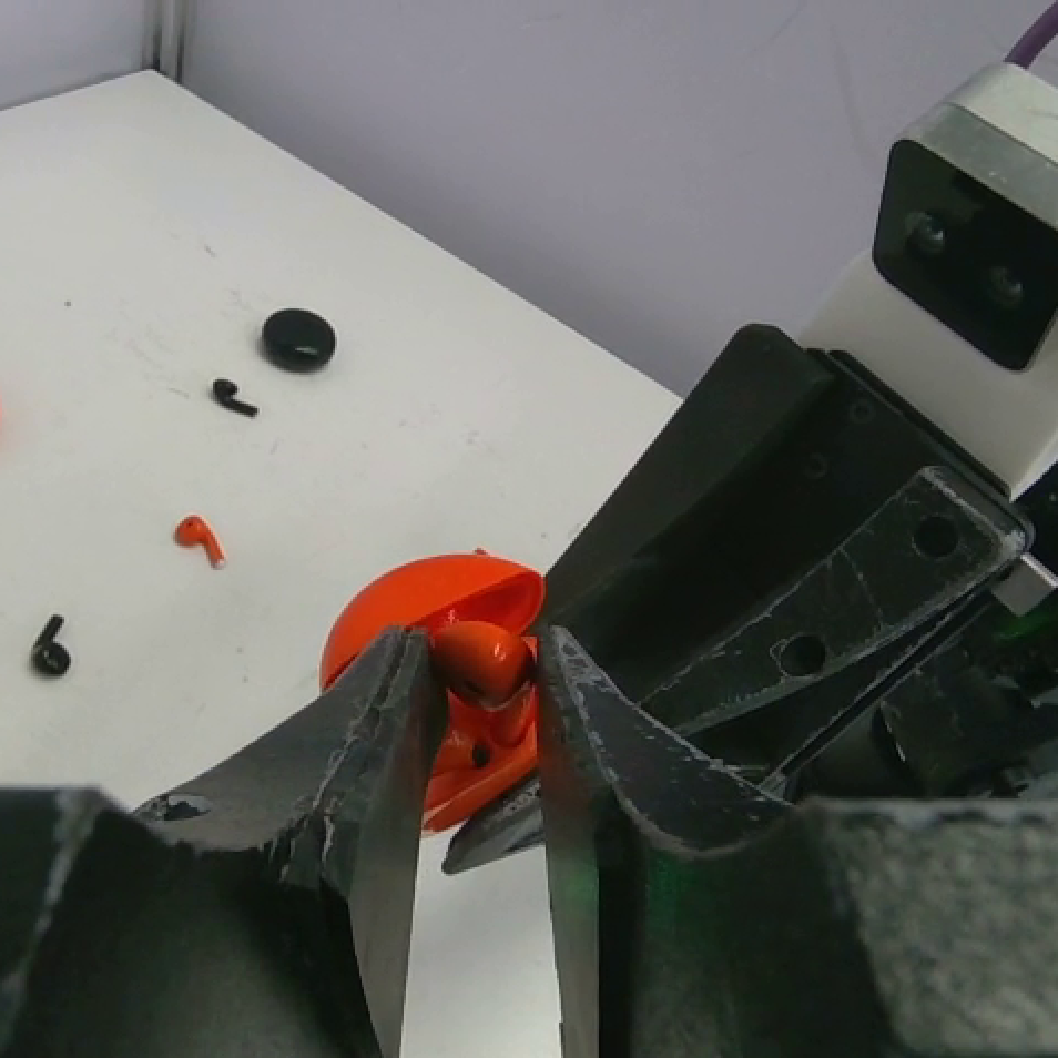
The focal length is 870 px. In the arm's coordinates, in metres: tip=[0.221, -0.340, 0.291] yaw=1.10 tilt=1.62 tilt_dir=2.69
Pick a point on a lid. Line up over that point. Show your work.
Lid: at (429, 593)
Spot straight below the gripper: (260, 1029)
Error right in the picture ~ -0.008 m (as if seen from straight overhead; perspective puts the point's pixel right of the landing spot)
Error up in the picture ~ 0.012 m
Picture right, in the arm's axes = (cos(yaw), sin(yaw)) = (cos(1.10), sin(1.10)) = (0.454, 0.891)
Picture up, in the arm's axes = (-sin(yaw), cos(yaw)) = (-0.891, 0.454)
Move = error right * picture right + error up * picture up = -0.008 * (0.454, 0.891) + 0.012 * (-0.891, 0.454) = (-0.014, -0.002) m
Goal = tip + move = (0.221, -0.340) + (-0.014, -0.002) = (0.207, -0.342) m
Distance to move = sqrt((-0.014)**2 + (-0.002)**2) = 0.014 m
Lined up before moving (within 0.02 m)? 0.014 < 0.02, so yes
